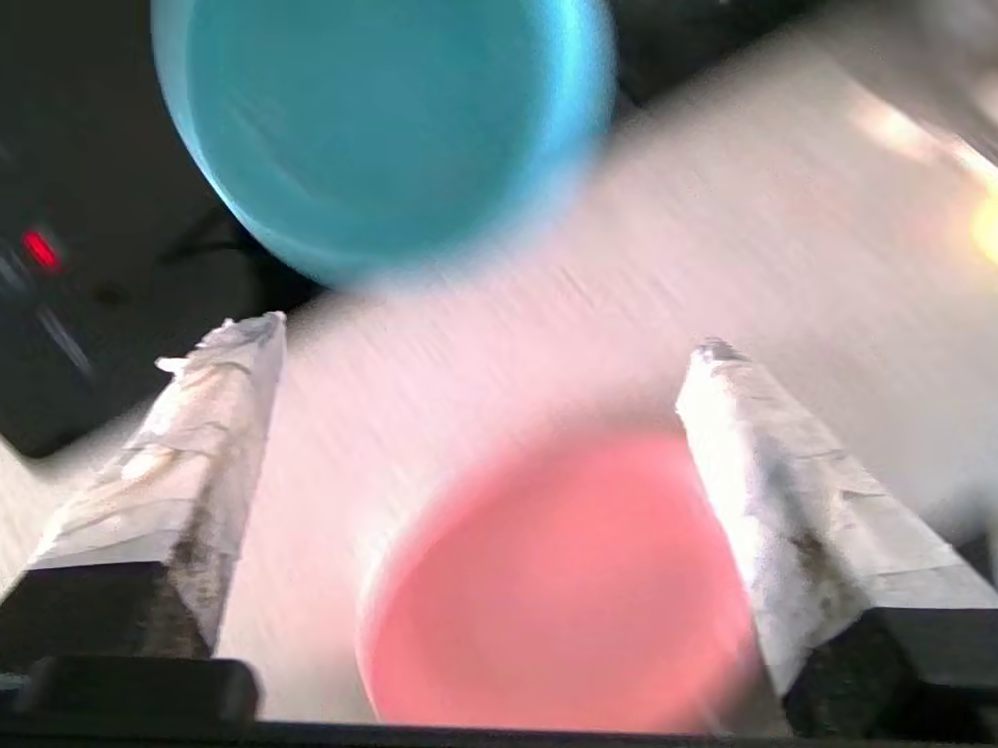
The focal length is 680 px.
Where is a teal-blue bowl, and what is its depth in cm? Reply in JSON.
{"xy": [377, 125], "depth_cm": 23.9}
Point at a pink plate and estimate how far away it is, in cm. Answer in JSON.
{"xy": [554, 582], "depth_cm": 34.1}
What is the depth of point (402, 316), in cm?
27.3
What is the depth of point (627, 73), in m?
0.256
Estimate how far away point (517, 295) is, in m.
0.281
